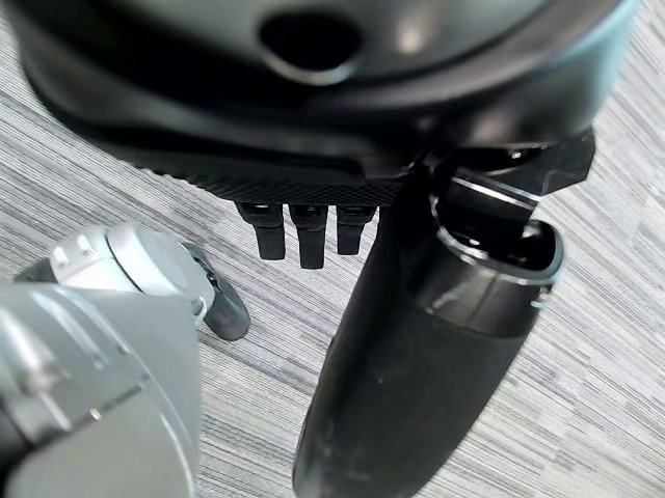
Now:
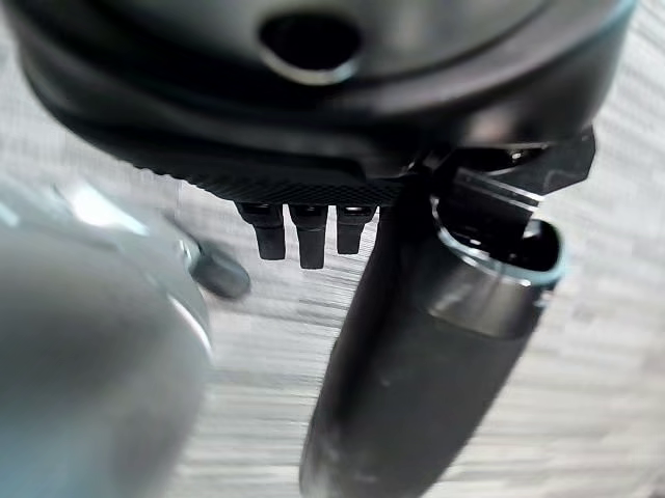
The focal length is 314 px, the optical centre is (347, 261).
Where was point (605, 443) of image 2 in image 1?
out of view
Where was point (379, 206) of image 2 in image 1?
on the gripper
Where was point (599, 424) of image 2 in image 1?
out of view
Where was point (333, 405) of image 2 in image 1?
on the gripper
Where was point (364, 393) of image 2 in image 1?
on the gripper
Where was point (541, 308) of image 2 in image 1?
on the gripper
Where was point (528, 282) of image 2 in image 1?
on the gripper
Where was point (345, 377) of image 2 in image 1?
on the gripper
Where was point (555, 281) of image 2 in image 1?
on the gripper
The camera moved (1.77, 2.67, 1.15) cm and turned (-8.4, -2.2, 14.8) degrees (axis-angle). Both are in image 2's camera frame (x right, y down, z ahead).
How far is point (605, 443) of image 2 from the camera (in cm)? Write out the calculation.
In image 1: out of view, so can't triangulate
Depth by eye ≈ 93.6 cm
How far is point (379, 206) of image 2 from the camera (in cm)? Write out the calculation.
In image 1: it moves with the camera, so can't triangulate
Depth by eye ≈ 8.3 cm
